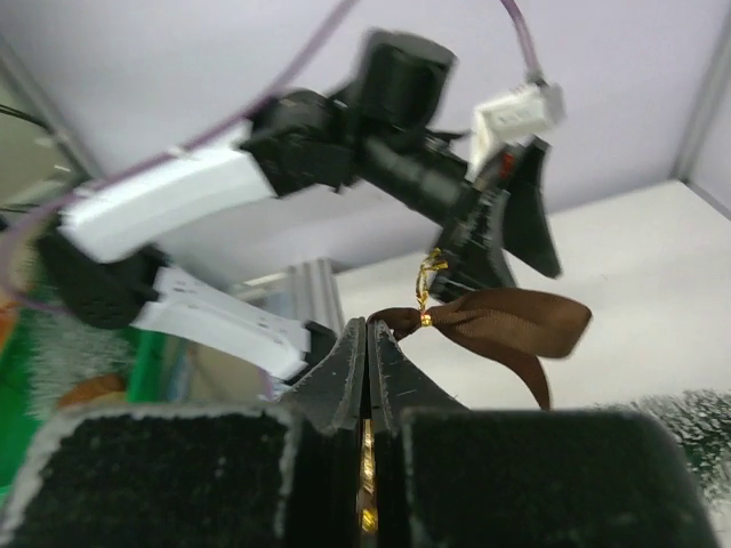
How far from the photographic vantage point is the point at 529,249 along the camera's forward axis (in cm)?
41.1

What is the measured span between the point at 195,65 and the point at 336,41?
0.199 m

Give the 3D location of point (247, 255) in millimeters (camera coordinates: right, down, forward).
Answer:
(-239, -42, 865)

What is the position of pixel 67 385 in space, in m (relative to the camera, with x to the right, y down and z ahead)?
(-0.395, 0.141, 0.576)

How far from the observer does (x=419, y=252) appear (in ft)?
2.893

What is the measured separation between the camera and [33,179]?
651mm

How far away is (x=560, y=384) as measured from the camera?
2.082ft

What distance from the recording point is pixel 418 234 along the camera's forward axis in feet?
2.972

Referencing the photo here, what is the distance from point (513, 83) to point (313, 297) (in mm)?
500

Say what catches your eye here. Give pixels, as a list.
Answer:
- brown ribbon bow (503,322)

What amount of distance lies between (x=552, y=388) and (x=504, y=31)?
1.722ft

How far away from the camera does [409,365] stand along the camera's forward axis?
3.93 inches

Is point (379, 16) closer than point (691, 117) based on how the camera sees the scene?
Yes

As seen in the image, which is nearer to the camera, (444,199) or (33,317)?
(444,199)

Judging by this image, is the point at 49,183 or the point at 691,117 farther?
the point at 691,117

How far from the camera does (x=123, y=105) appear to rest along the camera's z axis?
2.092 ft

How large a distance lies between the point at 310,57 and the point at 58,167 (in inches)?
15.74

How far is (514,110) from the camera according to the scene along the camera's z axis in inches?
11.68
